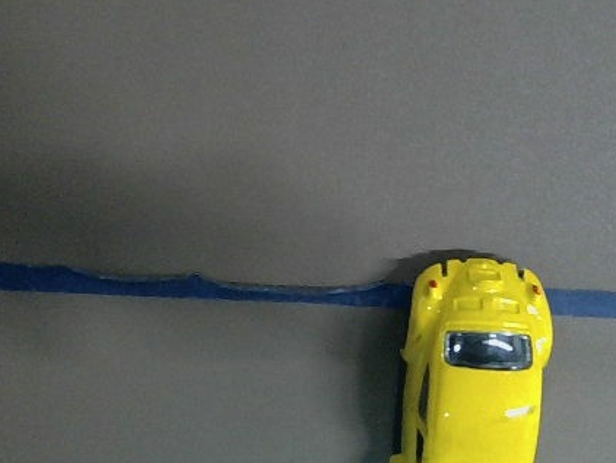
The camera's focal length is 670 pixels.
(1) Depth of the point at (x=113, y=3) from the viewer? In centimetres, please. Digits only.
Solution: 21.3
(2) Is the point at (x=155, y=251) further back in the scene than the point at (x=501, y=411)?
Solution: yes
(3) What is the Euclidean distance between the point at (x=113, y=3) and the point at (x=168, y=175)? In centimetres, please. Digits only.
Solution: 5.5
